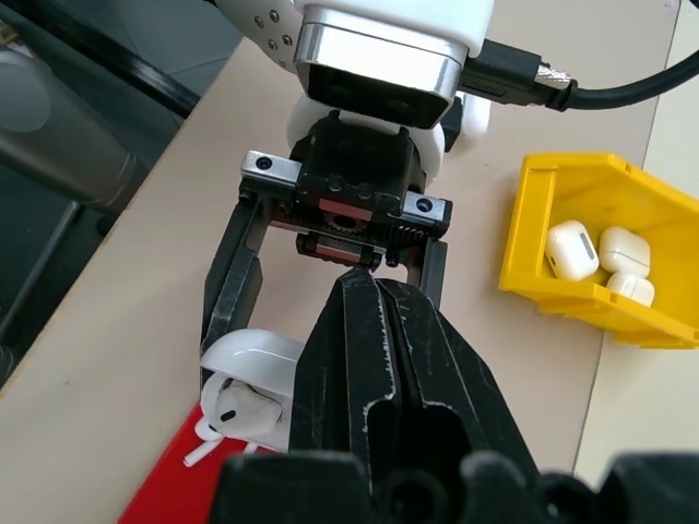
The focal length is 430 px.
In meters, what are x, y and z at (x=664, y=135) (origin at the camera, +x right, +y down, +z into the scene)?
(0.344, -0.134, 0.455)

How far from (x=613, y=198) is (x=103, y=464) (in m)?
0.408

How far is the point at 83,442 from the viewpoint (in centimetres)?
24.1

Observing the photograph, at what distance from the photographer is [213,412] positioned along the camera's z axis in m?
0.115

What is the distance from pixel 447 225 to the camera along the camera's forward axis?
148 mm

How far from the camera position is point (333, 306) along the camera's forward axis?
7.9 cm

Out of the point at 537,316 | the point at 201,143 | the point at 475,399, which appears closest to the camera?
the point at 475,399

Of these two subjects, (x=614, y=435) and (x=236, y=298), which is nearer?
(x=236, y=298)

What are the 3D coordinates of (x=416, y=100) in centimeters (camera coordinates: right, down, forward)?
(1.8, -3.9, 10.4)

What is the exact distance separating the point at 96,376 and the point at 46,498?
6.6cm

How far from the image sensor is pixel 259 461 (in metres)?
0.048

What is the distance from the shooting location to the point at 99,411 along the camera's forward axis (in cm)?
24.7

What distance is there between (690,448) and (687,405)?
1.49 inches

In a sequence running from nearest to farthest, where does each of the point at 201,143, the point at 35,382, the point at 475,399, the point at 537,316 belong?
the point at 475,399 < the point at 35,382 < the point at 201,143 < the point at 537,316

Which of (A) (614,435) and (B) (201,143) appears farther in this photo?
(A) (614,435)

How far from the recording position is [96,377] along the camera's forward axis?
24.9 centimetres

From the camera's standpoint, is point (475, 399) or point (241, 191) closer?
point (475, 399)

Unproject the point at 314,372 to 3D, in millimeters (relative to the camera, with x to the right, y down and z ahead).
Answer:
(-5, 17, 66)

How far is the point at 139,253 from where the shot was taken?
268 millimetres

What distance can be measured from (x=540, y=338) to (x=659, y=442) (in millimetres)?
157

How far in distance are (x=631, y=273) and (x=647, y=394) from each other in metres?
0.113

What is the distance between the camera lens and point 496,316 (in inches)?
13.53

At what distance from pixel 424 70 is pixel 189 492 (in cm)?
26.1
